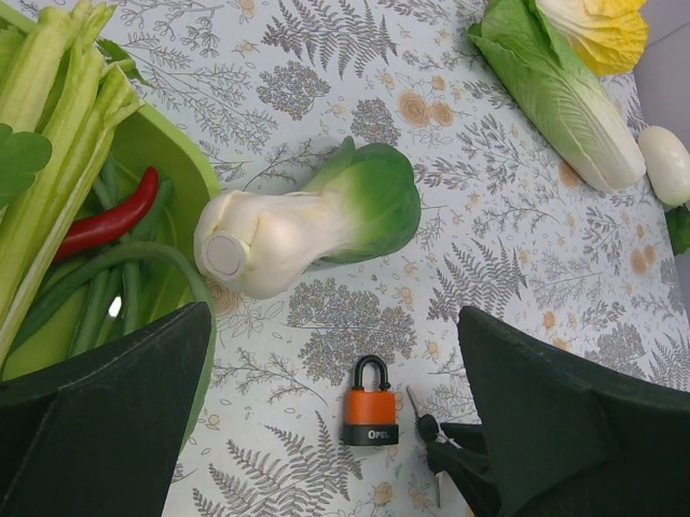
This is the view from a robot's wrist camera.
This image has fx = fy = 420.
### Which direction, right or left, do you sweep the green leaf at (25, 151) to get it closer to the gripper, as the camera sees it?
Right.

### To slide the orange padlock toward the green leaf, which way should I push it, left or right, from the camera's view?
Left.

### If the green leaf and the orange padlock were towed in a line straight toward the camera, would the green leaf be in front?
Yes.

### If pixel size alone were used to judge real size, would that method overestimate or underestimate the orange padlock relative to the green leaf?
Underestimate.

